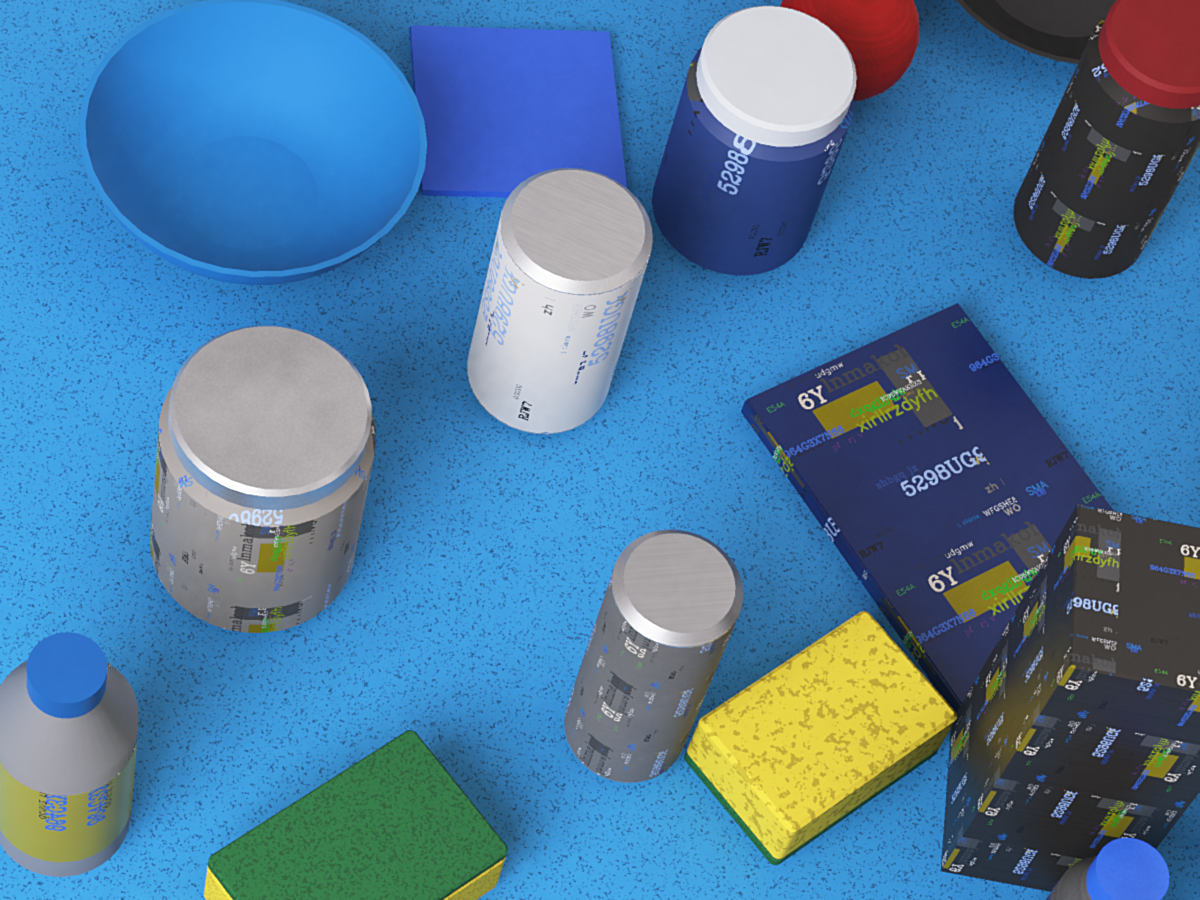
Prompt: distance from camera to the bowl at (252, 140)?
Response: It's about 1.47 m away.

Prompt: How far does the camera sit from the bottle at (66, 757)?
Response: It's roughly 1.19 m from the lens.

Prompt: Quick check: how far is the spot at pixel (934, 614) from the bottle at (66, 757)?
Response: That's roughly 0.41 m.

